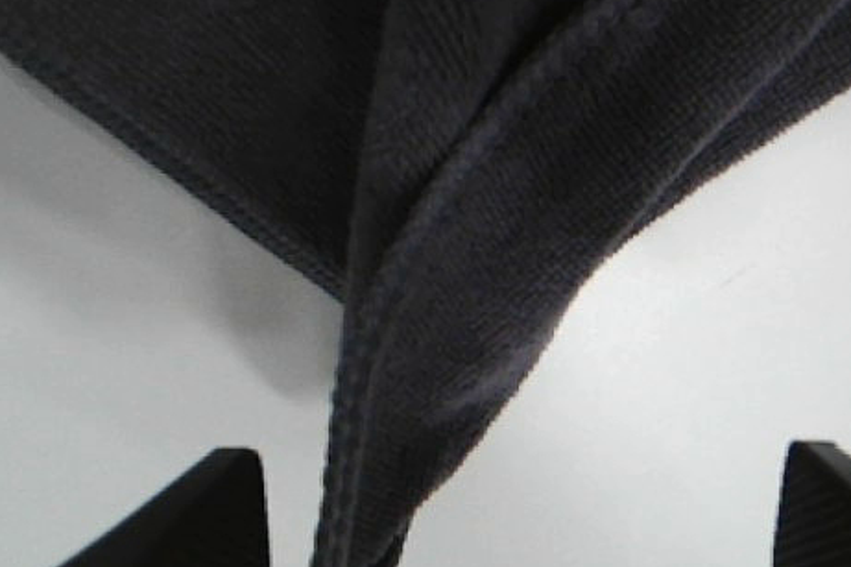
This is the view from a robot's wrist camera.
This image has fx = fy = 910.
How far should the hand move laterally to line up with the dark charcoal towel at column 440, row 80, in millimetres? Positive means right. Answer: -11
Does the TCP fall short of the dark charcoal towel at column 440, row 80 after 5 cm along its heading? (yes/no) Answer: No
